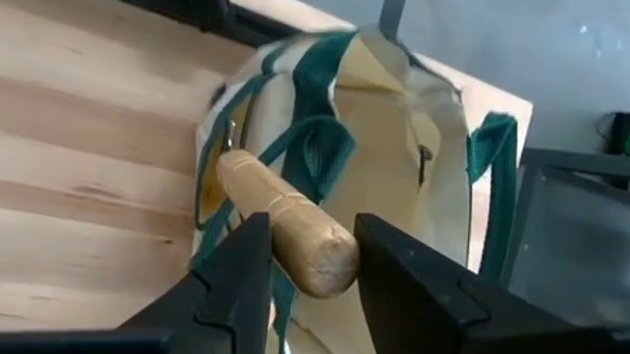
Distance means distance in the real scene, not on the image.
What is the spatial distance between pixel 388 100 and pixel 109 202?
0.635ft

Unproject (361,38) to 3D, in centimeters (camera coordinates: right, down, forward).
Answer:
(2.0, -6.0, 19.8)

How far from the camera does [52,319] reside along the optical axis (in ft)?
0.928

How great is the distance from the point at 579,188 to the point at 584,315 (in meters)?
0.531

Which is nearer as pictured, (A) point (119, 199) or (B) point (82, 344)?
(B) point (82, 344)

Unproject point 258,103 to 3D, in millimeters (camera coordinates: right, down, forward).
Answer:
(-26, -34, 207)

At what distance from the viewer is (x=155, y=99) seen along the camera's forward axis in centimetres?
29.1

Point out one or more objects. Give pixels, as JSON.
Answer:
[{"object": "bag", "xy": [409, 195]}]

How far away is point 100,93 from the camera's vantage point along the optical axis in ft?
0.901

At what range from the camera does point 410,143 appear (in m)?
0.202

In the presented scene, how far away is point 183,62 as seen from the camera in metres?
0.296

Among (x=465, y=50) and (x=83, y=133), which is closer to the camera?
(x=83, y=133)

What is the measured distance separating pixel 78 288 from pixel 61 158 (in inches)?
3.37

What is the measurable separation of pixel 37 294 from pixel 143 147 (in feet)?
0.370

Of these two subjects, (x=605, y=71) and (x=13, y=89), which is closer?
(x=13, y=89)

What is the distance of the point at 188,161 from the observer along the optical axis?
1.011ft

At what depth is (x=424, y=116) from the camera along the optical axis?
20.5cm

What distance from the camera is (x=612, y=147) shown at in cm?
205.4
